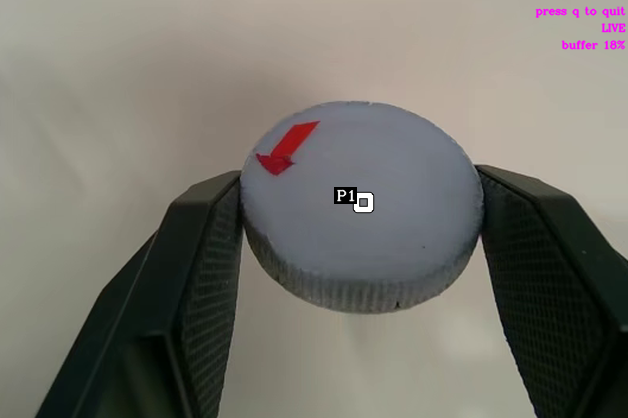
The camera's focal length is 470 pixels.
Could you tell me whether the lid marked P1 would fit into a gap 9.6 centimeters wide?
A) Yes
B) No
A) Yes
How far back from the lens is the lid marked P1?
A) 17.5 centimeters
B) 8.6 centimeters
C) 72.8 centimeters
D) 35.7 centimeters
B) 8.6 centimeters
